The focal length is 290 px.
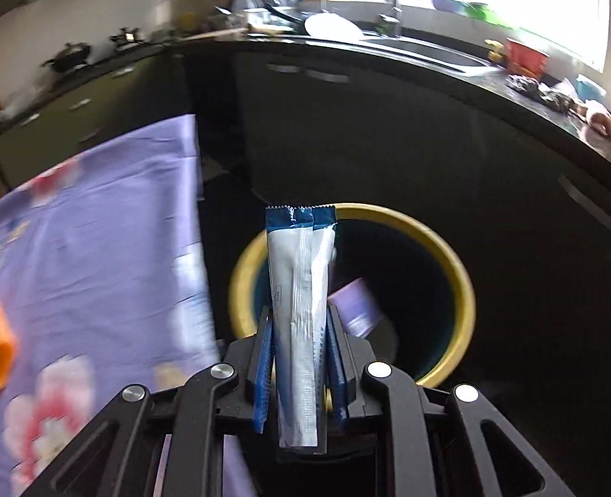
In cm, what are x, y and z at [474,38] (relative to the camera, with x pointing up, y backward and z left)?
(72.3, -67.3, -59.6)

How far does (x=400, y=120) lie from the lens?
53.8 cm

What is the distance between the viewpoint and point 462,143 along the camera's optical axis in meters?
0.455

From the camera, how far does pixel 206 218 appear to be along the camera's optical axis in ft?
4.387

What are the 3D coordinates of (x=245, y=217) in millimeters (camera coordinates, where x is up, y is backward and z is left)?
(145, -1321, 279)

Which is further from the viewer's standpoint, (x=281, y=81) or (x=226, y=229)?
(x=226, y=229)

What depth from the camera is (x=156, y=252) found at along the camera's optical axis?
23.8 centimetres

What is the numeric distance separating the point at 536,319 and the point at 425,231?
441mm

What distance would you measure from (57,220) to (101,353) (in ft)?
0.783

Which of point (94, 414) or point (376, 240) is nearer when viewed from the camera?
point (94, 414)

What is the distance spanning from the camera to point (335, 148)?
755 mm

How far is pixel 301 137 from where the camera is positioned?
0.847 metres

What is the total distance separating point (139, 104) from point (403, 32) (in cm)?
154.4

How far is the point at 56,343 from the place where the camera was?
169 mm

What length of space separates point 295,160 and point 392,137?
1.407 feet

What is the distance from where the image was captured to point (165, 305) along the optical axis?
20.0 cm

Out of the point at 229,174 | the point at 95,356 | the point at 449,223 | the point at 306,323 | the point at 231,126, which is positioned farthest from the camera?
the point at 229,174

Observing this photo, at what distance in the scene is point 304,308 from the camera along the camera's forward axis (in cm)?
10.4

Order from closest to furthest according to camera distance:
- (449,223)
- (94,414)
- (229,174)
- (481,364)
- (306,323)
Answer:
(306,323) < (94,414) < (449,223) < (481,364) < (229,174)

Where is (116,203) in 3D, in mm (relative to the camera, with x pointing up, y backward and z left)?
(54, -293, 228)

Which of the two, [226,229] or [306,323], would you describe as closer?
[306,323]

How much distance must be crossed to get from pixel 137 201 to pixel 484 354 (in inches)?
34.23

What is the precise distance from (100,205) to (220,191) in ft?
3.991
